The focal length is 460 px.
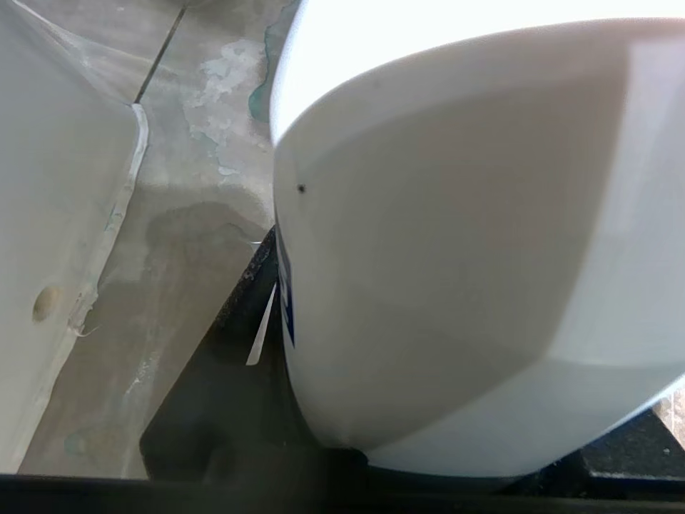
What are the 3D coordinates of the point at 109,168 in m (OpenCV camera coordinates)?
(-0.135, -0.052, 0.270)

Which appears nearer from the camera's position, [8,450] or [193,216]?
[8,450]

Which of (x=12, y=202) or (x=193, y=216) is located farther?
(x=193, y=216)

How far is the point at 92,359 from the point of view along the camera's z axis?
0.821 ft

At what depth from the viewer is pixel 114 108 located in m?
0.271

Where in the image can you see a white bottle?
(477, 249)

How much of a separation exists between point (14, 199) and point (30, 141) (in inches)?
1.05

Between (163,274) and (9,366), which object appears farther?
(163,274)

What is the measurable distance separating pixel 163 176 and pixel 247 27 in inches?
4.91

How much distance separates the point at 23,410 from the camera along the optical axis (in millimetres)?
228

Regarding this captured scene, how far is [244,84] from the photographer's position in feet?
1.021

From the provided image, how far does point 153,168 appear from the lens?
0.938 ft

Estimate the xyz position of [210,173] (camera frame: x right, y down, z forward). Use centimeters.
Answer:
(-8.3, -5.2, 29.1)

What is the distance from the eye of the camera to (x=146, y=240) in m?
0.275

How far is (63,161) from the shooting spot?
0.756ft

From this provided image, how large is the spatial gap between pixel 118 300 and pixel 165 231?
47mm

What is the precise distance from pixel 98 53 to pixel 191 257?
14.9 cm

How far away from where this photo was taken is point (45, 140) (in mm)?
215
